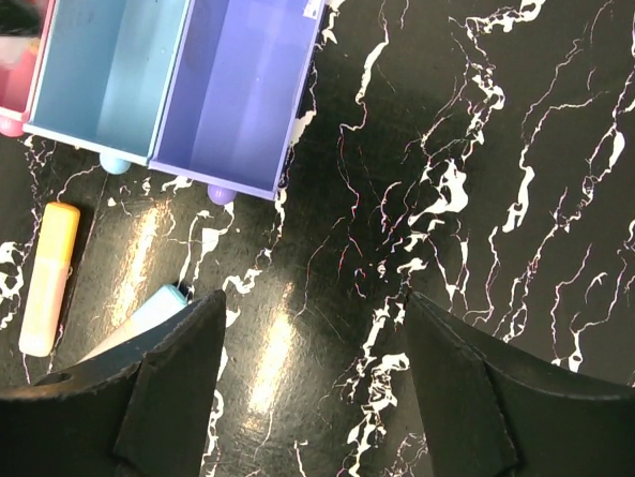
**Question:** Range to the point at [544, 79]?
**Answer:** Approx. 0.316 m.

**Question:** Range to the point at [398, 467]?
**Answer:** Approx. 0.335 m.

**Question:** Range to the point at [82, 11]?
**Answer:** Approx. 0.261 m.

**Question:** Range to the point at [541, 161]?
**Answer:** Approx. 0.320 m.

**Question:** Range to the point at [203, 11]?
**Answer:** Approx. 0.262 m.

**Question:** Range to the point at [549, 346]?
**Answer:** Approx. 0.329 m.

